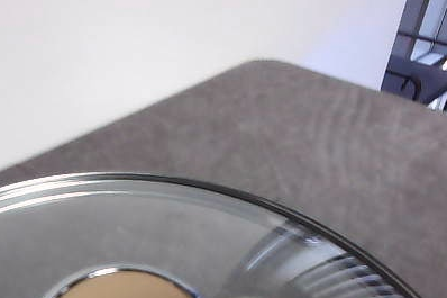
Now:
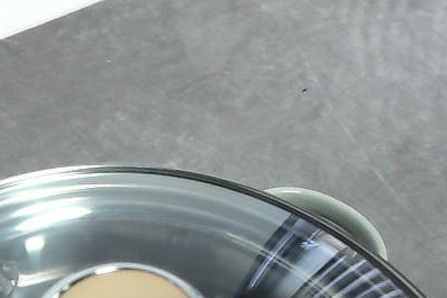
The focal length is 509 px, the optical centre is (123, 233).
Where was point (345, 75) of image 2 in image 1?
[312, 185]
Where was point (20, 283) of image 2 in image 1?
out of view
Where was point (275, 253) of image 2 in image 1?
out of view
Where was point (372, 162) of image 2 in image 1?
hidden
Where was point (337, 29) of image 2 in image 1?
[305, 144]
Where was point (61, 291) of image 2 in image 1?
moved
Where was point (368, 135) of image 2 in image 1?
hidden
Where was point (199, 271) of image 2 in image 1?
out of view
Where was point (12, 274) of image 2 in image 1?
out of view
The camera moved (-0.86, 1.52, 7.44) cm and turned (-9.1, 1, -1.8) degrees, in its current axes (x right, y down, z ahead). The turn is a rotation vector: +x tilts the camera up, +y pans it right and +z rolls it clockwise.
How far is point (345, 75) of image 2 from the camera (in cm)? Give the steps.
Same point in image 1: (312, 185)
Lens distortion: small
Without the rotation = (312, 185) rotated by (9.1, -1, 1.8) degrees = (310, 108)
Shift in x = 310 − 345 = -35 px
Pixels from centre = 310 − 123 = 187 px
Depth = (focal length × move right − pixels from centre × move ahead) ÷ shift = (509 × (-0.86) − 187 × 7.44) ÷ (-35) = (-437.74 − 1391.28) ÷ (-35) = -1829.02 ÷ (-35) = 52.3 cm
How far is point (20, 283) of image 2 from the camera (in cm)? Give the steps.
Same point in image 1: out of view, so can't triangulate
Estimated depth ≈ 17.0 cm
